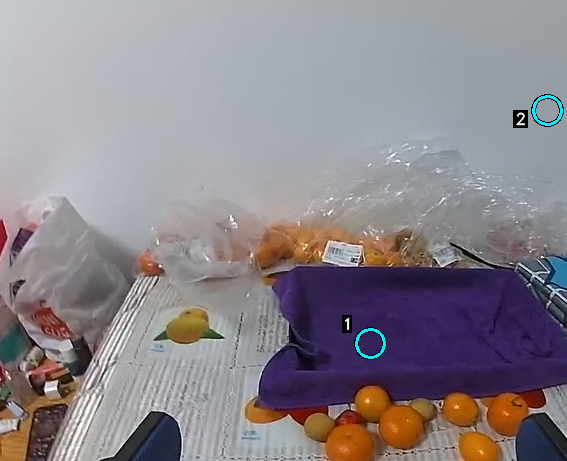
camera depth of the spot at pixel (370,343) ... 17 in
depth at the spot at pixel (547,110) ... 23 in
